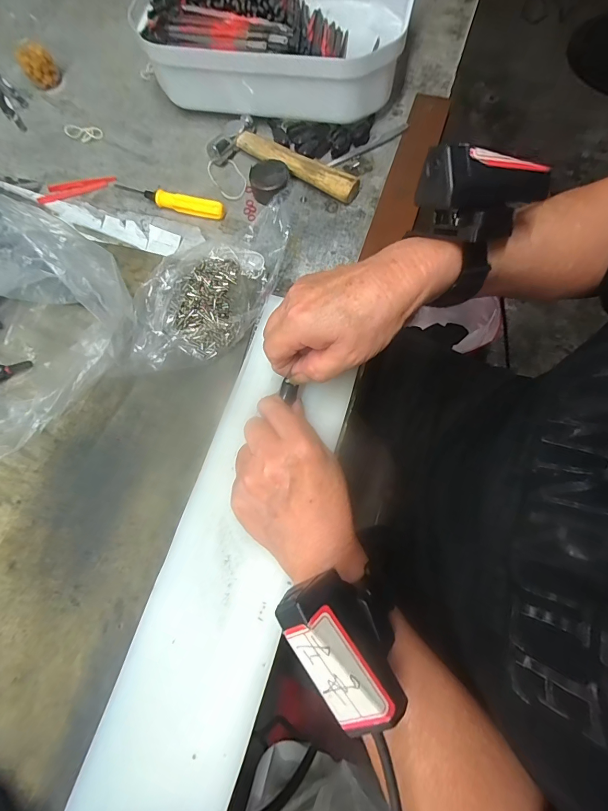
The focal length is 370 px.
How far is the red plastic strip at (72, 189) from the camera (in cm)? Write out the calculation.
Edge pixels: (38, 197), (116, 181)
Physical size across the view ≈ 8.3 cm
Size in pixels = √((116 − 38)² + (197 − 181)²) = 80 px
Distance = focal length × physical size / size in pixels = 370 × 8.3 / 80 = 38.4 cm
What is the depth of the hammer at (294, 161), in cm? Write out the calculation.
Edge pixels: (211, 142), (359, 187)
Physical size across the view ≈ 15.7 cm
Size in pixels = √((359 − 211)² + (187 − 142)²) = 155 px
Distance = focal length × physical size / size in pixels = 370 × 15.7 / 155 = 37.5 cm
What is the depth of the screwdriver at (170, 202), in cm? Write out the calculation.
Edge pixels: (115, 186), (225, 208)
Physical size across the view ≈ 11.1 cm
Size in pixels = √((225 − 115)² + (208 − 186)²) = 112 px
Distance = focal length × physical size / size in pixels = 370 × 11.1 / 112 = 36.7 cm
